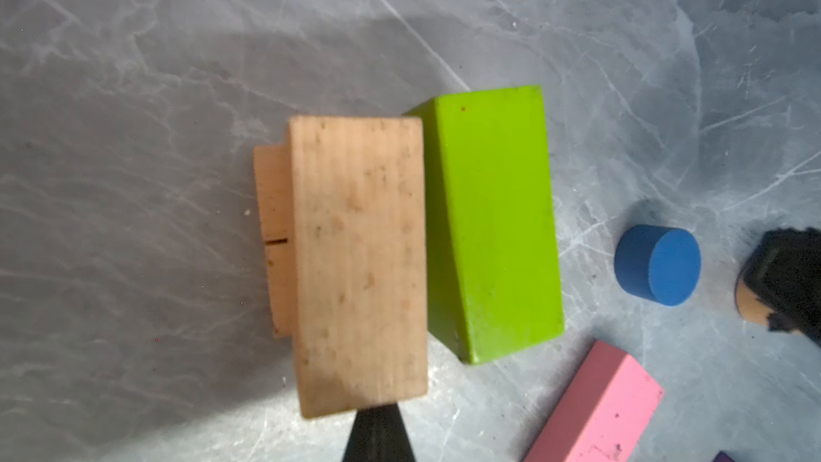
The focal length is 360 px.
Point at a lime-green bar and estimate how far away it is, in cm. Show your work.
Position in the image: (494, 272)
Edge pixels: (473, 93), (500, 356)
Span in the image = sqrt((500 - 473)^2 + (356 - 93)^2) = 264 px
Real span: about 6.0 cm
Distance = focal length * real span / span in the image = 360 * 6.0 / 264 = 8.2 cm
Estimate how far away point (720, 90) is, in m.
0.170
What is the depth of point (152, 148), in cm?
10.4
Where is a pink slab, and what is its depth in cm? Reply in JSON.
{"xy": [601, 415], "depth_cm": 14.0}
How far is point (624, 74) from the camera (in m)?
0.153
